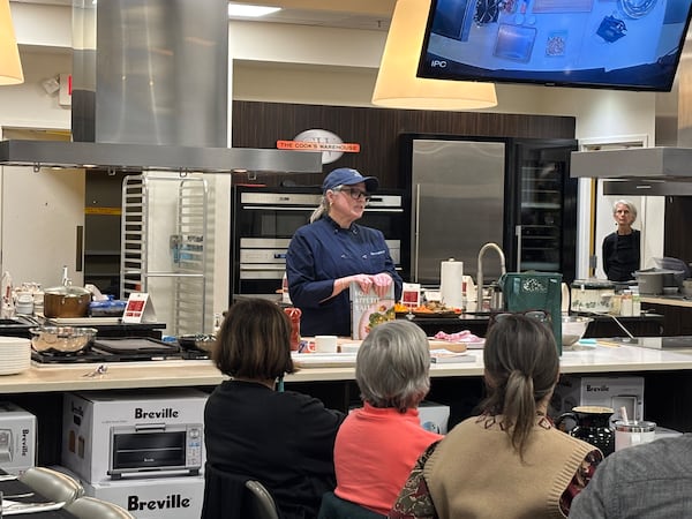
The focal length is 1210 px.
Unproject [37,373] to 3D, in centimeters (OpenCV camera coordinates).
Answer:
(-112, 41, 442)

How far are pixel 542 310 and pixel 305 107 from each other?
5.87 metres

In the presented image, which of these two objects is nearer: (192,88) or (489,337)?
(489,337)

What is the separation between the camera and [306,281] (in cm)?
561

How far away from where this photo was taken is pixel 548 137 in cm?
1115

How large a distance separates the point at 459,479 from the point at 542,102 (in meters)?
9.42

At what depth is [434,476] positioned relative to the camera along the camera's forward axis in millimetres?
2832

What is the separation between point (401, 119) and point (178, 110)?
18.9ft

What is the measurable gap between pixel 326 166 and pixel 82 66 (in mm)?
5513

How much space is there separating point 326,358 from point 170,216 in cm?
586

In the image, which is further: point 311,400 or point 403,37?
point 403,37

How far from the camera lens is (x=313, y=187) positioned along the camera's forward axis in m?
10.1

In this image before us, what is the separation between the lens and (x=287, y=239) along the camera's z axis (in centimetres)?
1012

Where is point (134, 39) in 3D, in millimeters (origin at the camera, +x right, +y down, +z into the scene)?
(-865, -898, 4965)

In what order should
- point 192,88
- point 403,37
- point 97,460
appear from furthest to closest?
point 403,37, point 192,88, point 97,460

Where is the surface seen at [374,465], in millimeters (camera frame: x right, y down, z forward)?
(77, 558, 3295)

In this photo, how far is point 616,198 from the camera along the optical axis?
436 inches

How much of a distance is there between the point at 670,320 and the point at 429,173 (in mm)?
2464

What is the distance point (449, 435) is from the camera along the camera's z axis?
2.91m

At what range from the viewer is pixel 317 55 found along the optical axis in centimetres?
1023

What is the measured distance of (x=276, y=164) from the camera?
16.2 ft

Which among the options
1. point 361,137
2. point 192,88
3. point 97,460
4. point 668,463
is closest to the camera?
point 668,463
